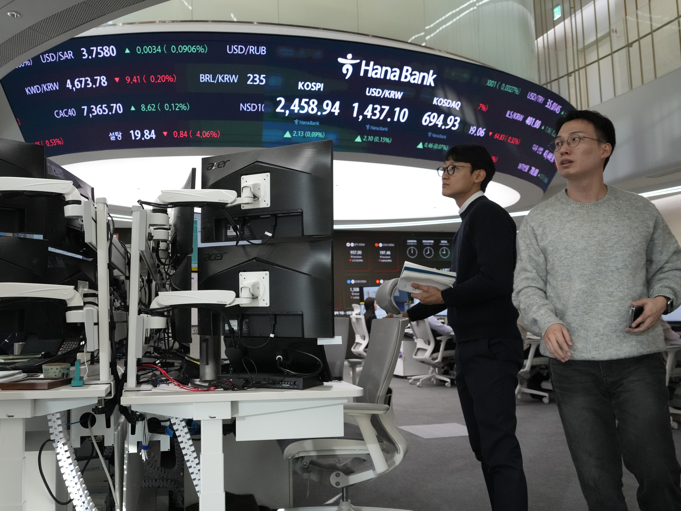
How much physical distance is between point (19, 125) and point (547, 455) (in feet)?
14.5

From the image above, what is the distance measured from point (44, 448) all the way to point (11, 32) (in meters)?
2.51

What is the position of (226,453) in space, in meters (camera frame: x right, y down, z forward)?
(-0.52, 0.90, 2.54)

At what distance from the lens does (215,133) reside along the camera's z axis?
4.35m

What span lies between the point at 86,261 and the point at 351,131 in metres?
2.80

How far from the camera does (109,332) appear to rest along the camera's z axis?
6.15ft

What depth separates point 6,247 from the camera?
1.75m

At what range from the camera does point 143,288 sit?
284 centimetres

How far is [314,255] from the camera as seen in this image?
1.72 metres

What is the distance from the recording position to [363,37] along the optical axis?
4598 millimetres

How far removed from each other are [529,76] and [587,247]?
474 cm

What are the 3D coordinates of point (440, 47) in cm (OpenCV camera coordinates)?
(89, -185, 503)

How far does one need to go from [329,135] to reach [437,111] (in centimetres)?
97

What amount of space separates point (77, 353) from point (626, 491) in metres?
2.65

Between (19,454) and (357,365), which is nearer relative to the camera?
(19,454)

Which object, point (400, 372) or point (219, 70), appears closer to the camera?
point (219, 70)

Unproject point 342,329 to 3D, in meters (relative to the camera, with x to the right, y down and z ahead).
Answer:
(0.01, 0.39, 3.00)

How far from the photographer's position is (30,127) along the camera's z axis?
4.23 metres

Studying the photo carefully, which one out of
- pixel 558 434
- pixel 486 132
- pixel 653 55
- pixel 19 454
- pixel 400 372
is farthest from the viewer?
pixel 400 372

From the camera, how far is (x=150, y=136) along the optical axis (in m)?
4.29

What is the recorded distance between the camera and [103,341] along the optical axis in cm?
172

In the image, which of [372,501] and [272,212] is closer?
[272,212]

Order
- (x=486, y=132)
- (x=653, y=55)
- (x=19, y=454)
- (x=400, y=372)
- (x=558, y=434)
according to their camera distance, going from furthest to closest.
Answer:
(x=400, y=372)
(x=653, y=55)
(x=486, y=132)
(x=558, y=434)
(x=19, y=454)
